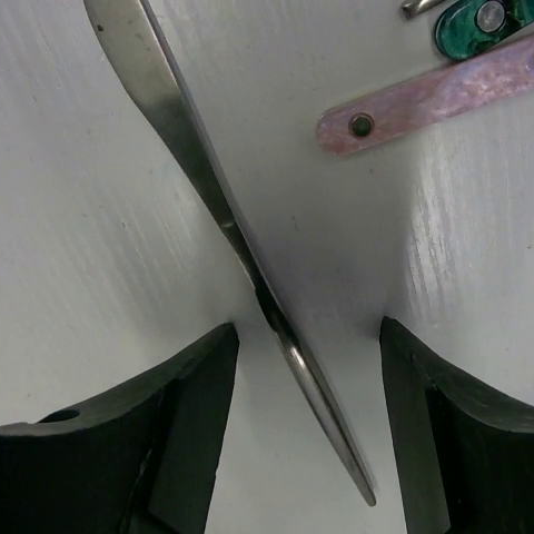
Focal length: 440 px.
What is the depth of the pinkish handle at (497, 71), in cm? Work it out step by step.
Real size ≈ 1.1 cm
Edges: (490, 52), (506, 96)
Size in the image = √((506 − 490)² + (96 − 52)²) = 47 px
Depth = focal length × real size / size in the image = 440 × 1.1 / 47 = 10.3 cm
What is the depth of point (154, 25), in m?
0.106
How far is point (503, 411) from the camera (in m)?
0.071
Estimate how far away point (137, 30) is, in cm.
10.7
